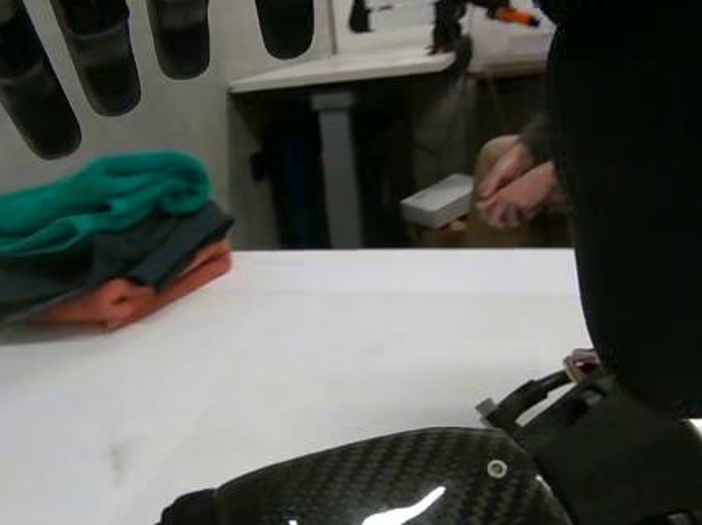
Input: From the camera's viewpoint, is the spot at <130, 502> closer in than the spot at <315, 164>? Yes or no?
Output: Yes.
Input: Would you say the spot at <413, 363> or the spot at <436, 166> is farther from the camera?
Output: The spot at <436, 166>.
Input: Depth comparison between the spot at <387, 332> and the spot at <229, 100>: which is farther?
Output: The spot at <229, 100>.
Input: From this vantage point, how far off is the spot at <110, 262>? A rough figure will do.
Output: 58 cm.
